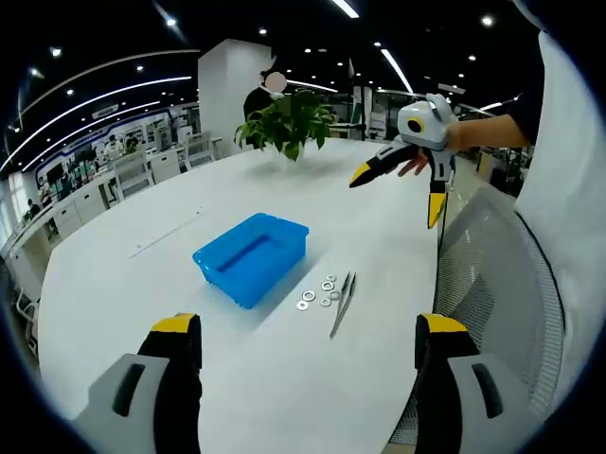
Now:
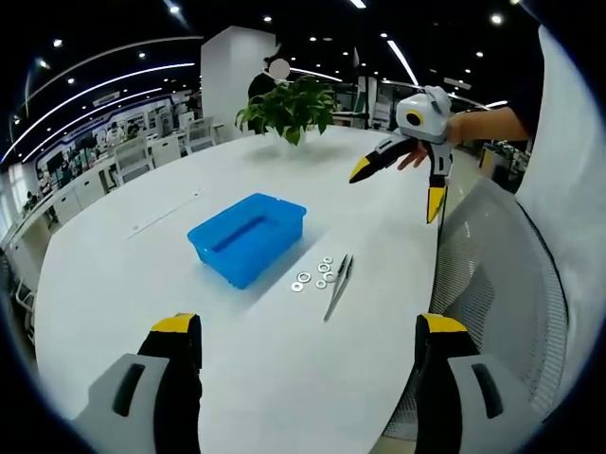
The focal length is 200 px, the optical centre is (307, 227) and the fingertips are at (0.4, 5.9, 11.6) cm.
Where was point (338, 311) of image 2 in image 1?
[342, 328]
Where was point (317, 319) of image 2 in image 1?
[323, 336]
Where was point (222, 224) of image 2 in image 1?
[226, 244]
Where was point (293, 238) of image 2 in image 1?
[296, 257]
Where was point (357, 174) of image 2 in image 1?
[357, 178]
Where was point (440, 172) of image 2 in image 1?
[441, 178]
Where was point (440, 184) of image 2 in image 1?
[441, 190]
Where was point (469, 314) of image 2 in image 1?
[469, 322]
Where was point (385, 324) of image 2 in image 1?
[388, 339]
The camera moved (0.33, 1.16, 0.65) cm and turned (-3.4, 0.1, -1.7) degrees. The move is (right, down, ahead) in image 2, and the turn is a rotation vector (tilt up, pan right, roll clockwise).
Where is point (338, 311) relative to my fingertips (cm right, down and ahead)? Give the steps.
Match in image 1: (342, 328)
Lens distortion: small
With the camera's turn undone = (342, 328) rotated by (3.4, -0.1, 1.7) degrees = (338, 314)
Parallax in y = 314 - 311 = 3 px, too small to triangulate
Depth ≈ 23.3 cm
Right of the camera ≈ 3.9 cm
Down from the camera ≈ 10.5 cm
From the fingertips = (right, down, depth) - fingertips = (3.9, 10.5, 23.3) - (0.4, 5.9, 11.6) = (3.5, 4.6, 11.7) cm
Between the fingers? no
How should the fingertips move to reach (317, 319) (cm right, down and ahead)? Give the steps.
Match in image 1: (323, 336)
Lens distortion: too large to triangulate
Depth ≈ 22.3 cm
Right of the camera ≈ 1.3 cm
Down from the camera ≈ 11.0 cm
From the fingertips = (right, down, depth) - fingertips = (1.3, 11.0, 22.3) - (0.4, 5.9, 11.6) = (0.9, 5.1, 10.7) cm
Between the fingers? no
